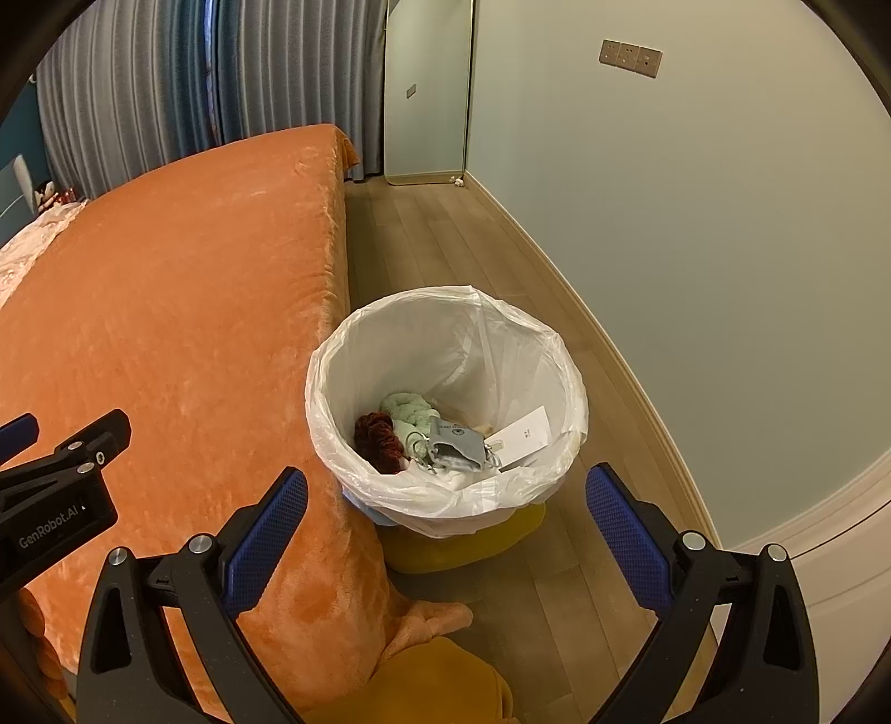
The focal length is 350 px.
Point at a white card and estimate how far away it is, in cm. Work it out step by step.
Position in the image: (524, 436)
Opposite edges: (513, 422), (531, 453)
Size in pixels = √((531 − 513)² + (453 − 422)²) = 36 px
Physical size ≈ 4.2 cm
Depth = focal length × physical size / size in pixels = 350 × 4.2 / 36 = 40.8 cm
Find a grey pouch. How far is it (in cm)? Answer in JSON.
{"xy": [456, 448], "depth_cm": 36.9}
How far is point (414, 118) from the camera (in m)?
1.588
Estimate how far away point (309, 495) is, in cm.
26.2
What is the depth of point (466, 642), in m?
0.558
